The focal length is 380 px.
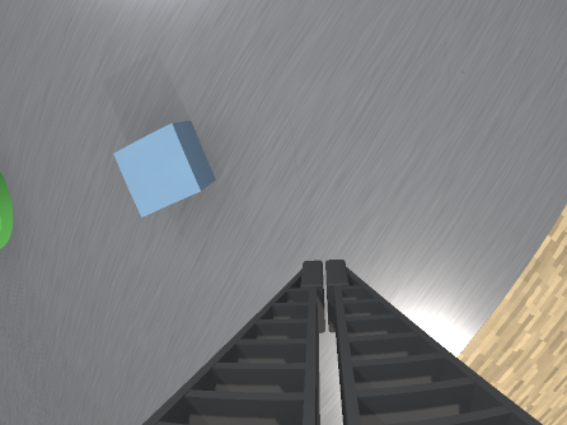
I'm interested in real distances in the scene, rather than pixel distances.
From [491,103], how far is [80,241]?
325 millimetres

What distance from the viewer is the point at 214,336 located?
0.29 meters

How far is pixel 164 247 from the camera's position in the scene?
271mm

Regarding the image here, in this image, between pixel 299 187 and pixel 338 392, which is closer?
pixel 299 187

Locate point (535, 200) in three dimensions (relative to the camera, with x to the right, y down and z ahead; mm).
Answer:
(187, -8, 239)

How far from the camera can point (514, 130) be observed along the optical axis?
0.745 feet

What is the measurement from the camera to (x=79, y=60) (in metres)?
0.24

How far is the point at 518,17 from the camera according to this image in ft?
0.67

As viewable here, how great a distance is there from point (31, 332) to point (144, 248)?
180 mm

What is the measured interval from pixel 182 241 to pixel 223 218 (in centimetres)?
3.6

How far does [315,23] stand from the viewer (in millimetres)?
221

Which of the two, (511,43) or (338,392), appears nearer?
(511,43)

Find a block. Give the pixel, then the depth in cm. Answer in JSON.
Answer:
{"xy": [164, 167], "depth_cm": 21.8}

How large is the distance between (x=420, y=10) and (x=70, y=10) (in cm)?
25.4

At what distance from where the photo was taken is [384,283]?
10.43 inches

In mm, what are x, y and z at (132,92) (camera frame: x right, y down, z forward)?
(-107, -82, 242)

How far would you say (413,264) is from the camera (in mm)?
259
